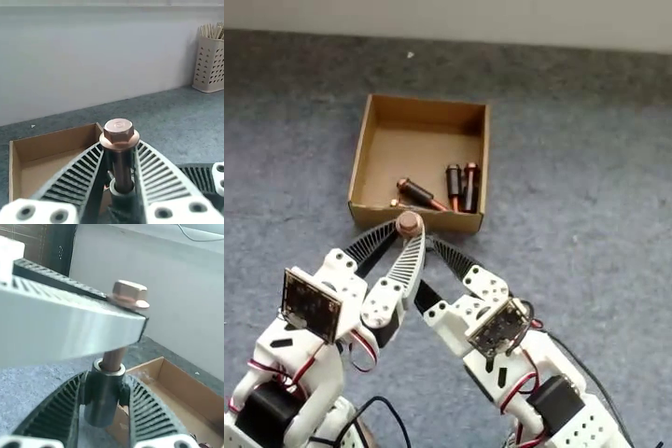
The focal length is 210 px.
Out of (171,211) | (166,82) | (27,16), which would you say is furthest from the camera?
(166,82)

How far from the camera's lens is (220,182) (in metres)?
0.119

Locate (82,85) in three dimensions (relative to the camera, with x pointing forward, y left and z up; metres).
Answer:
(0.516, 0.071, 0.065)

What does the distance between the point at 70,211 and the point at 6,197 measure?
0.280 meters

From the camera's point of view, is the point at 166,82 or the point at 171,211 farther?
the point at 166,82

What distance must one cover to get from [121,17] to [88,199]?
1.518 ft

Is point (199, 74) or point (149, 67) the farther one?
point (199, 74)

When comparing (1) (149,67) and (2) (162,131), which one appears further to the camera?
(1) (149,67)

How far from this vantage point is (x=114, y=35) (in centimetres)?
48.9

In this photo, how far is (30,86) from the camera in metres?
0.466

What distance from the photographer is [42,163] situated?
358 mm

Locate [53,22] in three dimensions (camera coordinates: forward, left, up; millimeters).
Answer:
(423, 115, 177)

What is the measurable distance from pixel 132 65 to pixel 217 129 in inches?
10.13

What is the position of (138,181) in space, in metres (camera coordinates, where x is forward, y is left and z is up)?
(0.094, -0.012, -0.031)

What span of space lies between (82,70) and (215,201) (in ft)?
1.402

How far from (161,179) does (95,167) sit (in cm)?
3.3

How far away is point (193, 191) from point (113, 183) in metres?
0.062

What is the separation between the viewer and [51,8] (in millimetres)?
409

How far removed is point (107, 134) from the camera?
0.381 ft

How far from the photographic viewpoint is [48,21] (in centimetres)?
41.8

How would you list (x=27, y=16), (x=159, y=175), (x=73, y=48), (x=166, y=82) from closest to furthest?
(x=159, y=175), (x=27, y=16), (x=73, y=48), (x=166, y=82)

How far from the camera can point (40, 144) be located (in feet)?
1.175

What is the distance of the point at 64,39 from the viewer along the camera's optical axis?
1.467 ft
